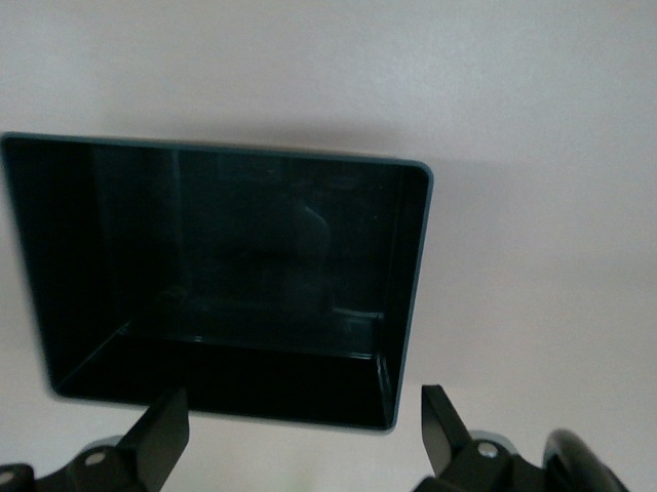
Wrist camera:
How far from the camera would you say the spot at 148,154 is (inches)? 15.3 inches or so.
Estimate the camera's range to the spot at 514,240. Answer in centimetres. 38.8 centimetres or so.
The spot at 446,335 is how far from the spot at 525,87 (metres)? approx 0.254 metres
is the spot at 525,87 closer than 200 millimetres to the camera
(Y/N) N
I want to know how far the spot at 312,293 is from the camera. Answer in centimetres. It's roughly 42.6 centimetres from the lens.
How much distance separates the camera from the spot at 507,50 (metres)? Approximately 0.334 metres.
